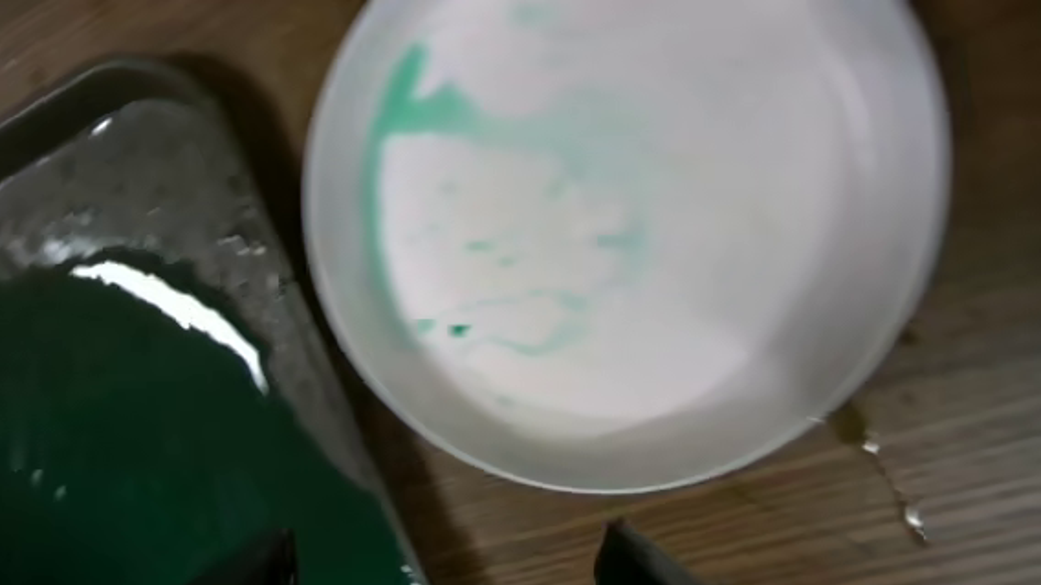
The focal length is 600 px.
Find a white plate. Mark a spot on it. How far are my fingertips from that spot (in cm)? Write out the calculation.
Where the fingertips would meet: pixel (447, 546), depth ≈ 9.5 cm
White plate: pixel (638, 241), depth ≈ 20.3 cm
Ahead = object depth - fingertip depth = 20.3 - 9.5 = 10.8 cm
Right of the fingertips ≈ 6.5 cm
Down from the fingertips ≈ -6.4 cm
Straight-line distance = sqrt(ahead^2 + right^2 + down^2) = sqrt(10.8^2 + 6.5^2 + (-6.4)^2) = 14.1 cm
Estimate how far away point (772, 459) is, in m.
0.21
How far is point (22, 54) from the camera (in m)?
0.24
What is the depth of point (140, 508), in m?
0.27
